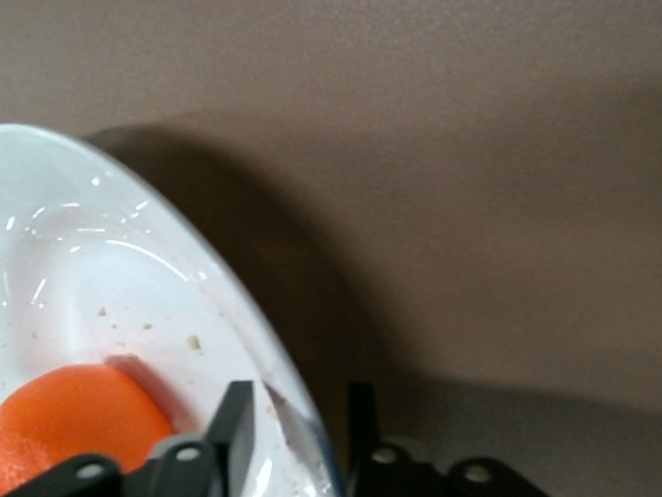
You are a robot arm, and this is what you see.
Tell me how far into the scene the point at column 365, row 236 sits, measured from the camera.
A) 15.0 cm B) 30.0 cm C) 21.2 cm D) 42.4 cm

A)

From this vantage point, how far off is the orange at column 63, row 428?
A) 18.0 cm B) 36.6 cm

A)

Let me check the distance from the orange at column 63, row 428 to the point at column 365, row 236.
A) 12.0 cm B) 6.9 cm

A)

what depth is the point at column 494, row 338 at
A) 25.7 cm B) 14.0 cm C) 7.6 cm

B)

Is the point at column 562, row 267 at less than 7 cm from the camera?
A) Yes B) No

B)

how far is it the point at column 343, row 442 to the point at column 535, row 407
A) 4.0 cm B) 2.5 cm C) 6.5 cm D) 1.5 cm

C)

